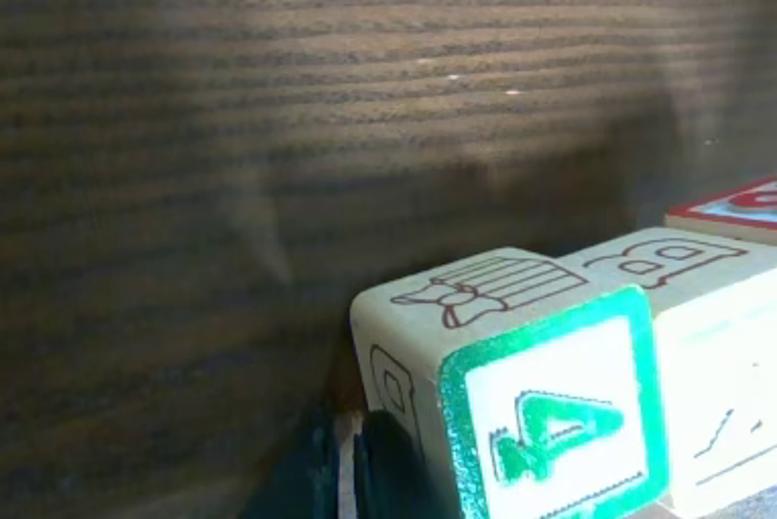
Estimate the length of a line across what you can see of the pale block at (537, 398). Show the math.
Actual span ~ 3.1 cm
Opposite edges: (413, 437), (656, 361)
Span in pixels = sqrt((656 - 413)**2 + (437 - 361)**2) = 255 px
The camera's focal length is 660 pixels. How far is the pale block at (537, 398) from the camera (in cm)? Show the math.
Distance from the camera = focal length * actual span / span in pixels = 660 * 3.1 / 255 = 8.0 cm
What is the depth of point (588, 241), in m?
0.127
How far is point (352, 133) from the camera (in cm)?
10.1
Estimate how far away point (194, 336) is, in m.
0.089
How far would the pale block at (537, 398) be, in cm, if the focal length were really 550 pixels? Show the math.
Distance from the camera = focal length * actual span / span in pixels = 550 * 3.1 / 255 = 6.7 cm
